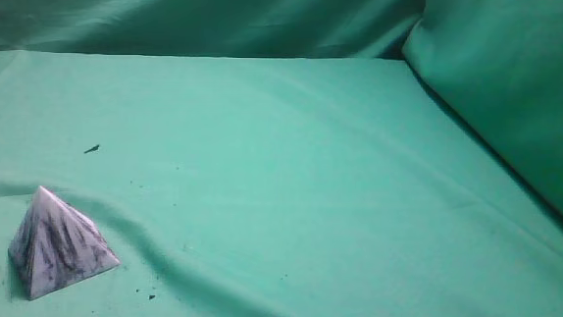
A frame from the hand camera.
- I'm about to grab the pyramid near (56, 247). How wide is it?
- Somewhere near 6.3 cm.
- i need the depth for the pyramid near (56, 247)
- Around 31.8 cm.
